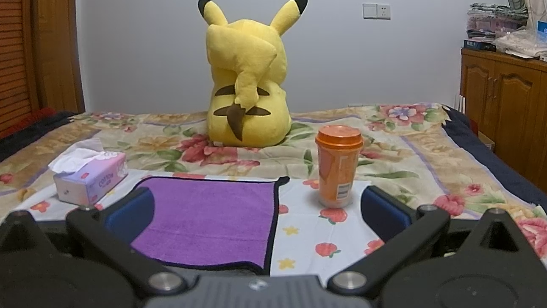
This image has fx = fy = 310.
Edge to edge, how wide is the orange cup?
6.6 centimeters
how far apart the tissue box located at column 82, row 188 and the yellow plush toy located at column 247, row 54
52.3 centimeters
